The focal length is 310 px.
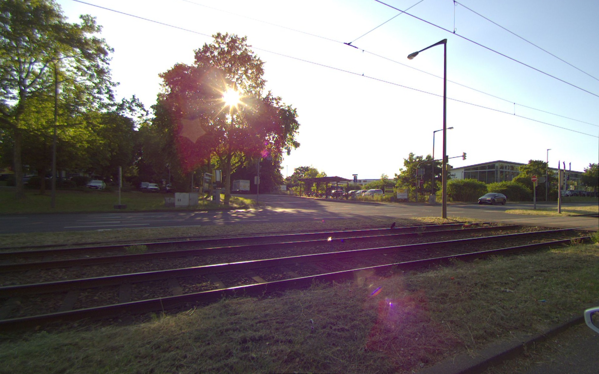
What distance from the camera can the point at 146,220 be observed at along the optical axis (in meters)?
14.8

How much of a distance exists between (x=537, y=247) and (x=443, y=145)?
31.6ft

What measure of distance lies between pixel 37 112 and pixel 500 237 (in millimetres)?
29610

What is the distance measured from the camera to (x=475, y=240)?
9.88 m

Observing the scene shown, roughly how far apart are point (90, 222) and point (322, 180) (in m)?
44.1

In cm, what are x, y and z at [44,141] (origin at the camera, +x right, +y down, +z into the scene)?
(-2821, -506, 3371)

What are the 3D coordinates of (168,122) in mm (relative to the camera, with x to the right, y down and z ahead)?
(-15409, -7360, 35361)

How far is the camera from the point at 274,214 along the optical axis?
757 inches

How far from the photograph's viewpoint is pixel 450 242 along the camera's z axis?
9368 millimetres

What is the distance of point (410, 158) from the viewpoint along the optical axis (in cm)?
4844

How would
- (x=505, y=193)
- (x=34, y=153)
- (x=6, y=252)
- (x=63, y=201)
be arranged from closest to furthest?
(x=6, y=252), (x=63, y=201), (x=34, y=153), (x=505, y=193)

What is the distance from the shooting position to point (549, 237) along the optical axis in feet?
35.7

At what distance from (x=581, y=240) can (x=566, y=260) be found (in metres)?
4.06

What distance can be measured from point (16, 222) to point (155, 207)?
1089 cm

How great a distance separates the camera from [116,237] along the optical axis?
28.8 ft

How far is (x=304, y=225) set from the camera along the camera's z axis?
1213 cm

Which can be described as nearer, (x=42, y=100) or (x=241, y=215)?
(x=241, y=215)

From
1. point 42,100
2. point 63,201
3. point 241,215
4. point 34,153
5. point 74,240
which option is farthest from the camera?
point 34,153

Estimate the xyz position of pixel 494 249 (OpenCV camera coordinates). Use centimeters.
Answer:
(503, 150, 800)

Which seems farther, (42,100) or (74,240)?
(42,100)

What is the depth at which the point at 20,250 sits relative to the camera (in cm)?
700

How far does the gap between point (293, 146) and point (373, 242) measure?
134 feet

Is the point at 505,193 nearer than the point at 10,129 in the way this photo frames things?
No
